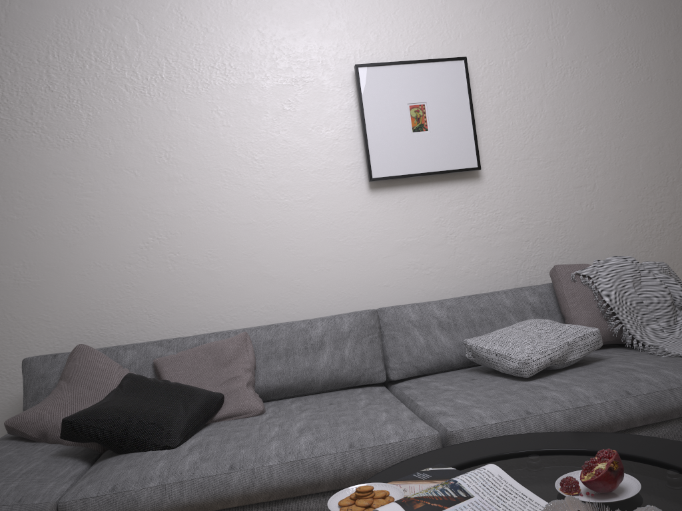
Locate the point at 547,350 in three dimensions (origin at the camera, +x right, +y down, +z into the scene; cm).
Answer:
(68, 35, 218)

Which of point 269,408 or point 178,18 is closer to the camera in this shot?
point 269,408

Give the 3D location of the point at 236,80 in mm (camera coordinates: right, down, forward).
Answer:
(-619, -844, 2838)

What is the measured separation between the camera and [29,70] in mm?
2679

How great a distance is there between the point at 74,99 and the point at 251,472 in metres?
1.96

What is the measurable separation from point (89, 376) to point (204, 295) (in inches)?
26.8

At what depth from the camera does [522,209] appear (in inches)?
121

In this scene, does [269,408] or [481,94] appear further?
[481,94]

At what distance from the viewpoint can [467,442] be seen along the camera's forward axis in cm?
161

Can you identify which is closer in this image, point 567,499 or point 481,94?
point 567,499

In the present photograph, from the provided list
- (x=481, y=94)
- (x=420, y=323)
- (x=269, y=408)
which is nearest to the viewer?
(x=269, y=408)

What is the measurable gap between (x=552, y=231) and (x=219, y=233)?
171cm

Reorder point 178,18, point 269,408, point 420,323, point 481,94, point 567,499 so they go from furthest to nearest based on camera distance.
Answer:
point 481,94, point 178,18, point 420,323, point 269,408, point 567,499

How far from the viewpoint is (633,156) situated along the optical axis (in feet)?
10.5

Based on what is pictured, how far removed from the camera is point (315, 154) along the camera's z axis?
2.90 m

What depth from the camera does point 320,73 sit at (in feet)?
9.55

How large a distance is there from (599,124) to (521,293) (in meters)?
1.11

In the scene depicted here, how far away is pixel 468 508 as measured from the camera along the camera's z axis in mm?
1158

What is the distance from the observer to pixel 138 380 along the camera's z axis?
2170mm

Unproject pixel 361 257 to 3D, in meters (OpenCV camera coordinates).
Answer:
(-0.02, 0.01, 2.92)

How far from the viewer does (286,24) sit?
289 cm

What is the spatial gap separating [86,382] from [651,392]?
6.56ft

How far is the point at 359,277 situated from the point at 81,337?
1311 millimetres
